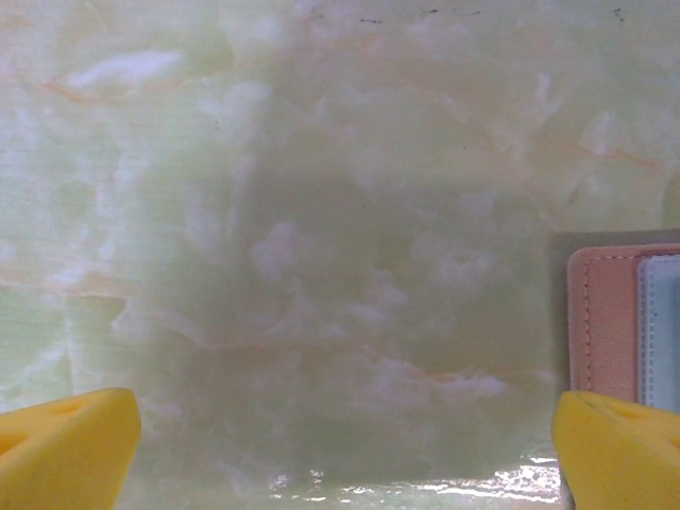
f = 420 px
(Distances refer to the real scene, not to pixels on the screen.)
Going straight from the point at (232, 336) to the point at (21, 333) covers 5.6 cm.
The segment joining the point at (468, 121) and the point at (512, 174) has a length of 1.9 cm.
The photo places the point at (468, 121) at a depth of 11.2 cm.
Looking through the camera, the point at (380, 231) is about 11.1 cm away.
